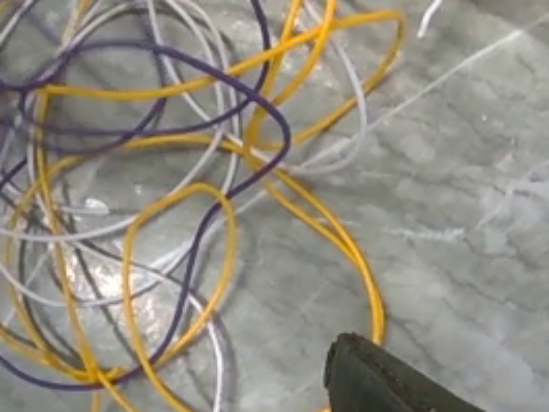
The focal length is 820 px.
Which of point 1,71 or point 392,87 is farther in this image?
point 1,71

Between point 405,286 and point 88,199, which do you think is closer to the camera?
point 405,286

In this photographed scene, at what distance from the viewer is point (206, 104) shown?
0.822ft

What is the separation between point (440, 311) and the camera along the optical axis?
232 mm

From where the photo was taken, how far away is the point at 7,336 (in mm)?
257

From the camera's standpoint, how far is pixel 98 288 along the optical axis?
25.3 cm

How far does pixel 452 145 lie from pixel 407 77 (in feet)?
0.08

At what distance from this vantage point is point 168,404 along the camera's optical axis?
246 millimetres

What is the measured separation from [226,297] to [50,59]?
9.7 cm

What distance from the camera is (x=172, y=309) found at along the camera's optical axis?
0.25 m

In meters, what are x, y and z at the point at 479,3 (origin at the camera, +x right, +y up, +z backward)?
(0.055, 0.055, -0.237)

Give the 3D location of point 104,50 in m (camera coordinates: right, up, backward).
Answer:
(-0.055, 0.050, -0.259)

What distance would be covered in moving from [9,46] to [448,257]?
0.15m

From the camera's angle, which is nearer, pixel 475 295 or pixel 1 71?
pixel 475 295

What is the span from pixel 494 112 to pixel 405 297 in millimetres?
56

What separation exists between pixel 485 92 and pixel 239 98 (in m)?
0.07

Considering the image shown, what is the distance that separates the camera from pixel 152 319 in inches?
9.79

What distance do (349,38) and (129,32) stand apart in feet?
0.23

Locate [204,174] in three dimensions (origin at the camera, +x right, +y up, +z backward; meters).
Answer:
(-0.022, 0.009, -0.250)

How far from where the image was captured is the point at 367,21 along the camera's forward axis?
242mm

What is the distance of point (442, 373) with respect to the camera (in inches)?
9.09
